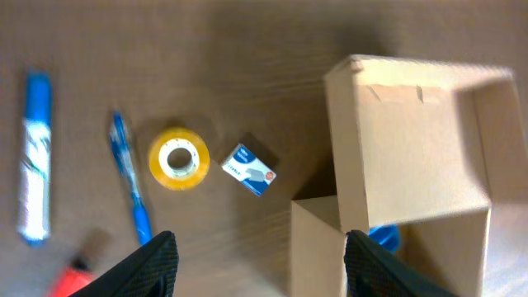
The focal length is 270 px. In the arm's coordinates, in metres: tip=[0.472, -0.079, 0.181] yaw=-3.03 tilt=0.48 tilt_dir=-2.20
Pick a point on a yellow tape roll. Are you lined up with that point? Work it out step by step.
Yellow tape roll: at (178, 178)
Going straight down, the gripper lands at: (203, 165)
Error right in the picture ≈ -0.022 m
Error up in the picture ≈ -0.012 m
Picture right, in the arm's axes = (cos(yaw), sin(yaw)) = (cos(-3.03), sin(-3.03)) = (-0.994, -0.111)
Picture up, in the arm's axes = (-sin(yaw), cos(yaw)) = (0.111, -0.994)
Move = error right · picture right + error up · picture up = -0.022 · (-0.994, -0.111) + (-0.012) · (0.111, -0.994) = (0.021, 0.014) m
Target = tip + move = (0.472, -0.079) + (0.021, 0.014) = (0.493, -0.065) m
Distance to move = √(0.021² + 0.014²) = 0.025 m
Lined up (within 0.02 m)? 0.025 ≥ 0.02, so no
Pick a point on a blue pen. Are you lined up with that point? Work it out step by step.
Blue pen: at (118, 131)
Going straight down, the gripper lands at: (203, 165)
Error right in the picture ≈ -0.074 m
Error up in the picture ≈ 0.031 m
Picture right, in the arm's axes = (cos(yaw), sin(yaw)) = (cos(-3.03), sin(-3.03)) = (-0.994, -0.111)
Picture up, in the arm's axes = (-sin(yaw), cos(yaw)) = (0.111, -0.994)
Move = error right · picture right + error up · picture up = -0.074 · (-0.994, -0.111) + 0.031 · (0.111, -0.994) = (0.077, -0.023) m
Target = tip + move = (0.472, -0.079) + (0.077, -0.023) = (0.549, -0.102) m
Distance to move = √(0.077² + (-0.023)²) = 0.080 m
Lined up (within 0.02 m)? 0.080 ≥ 0.02, so no
